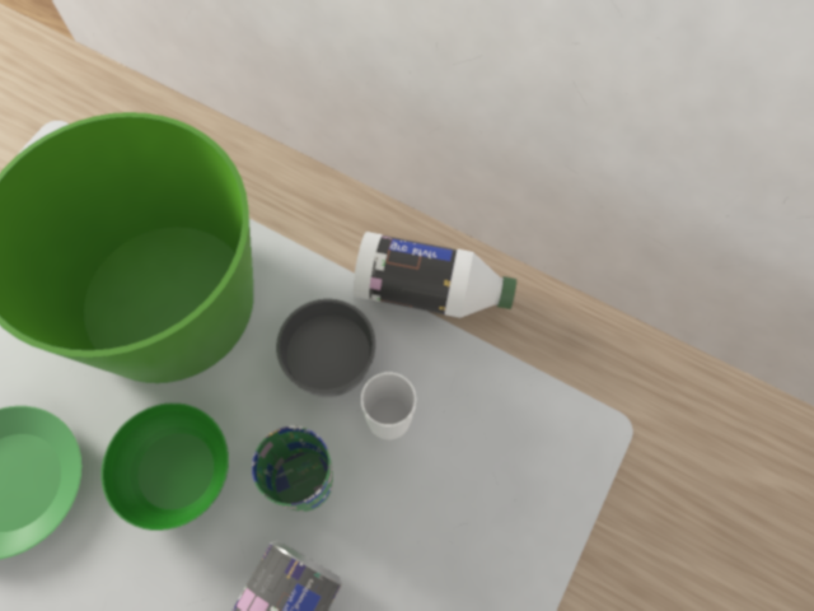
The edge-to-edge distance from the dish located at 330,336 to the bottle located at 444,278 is 1.0 centimeters.
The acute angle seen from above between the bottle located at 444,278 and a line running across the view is 12 degrees.
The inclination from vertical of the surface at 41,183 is 9 degrees.
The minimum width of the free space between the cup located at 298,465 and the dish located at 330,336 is 4.5 centimeters.
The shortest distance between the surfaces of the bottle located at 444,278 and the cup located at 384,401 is 7.9 centimeters.
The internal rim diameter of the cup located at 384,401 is 4.3 centimeters.
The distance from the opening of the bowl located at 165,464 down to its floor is 3.1 centimeters.
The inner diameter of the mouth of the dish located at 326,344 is 8.4 centimeters.
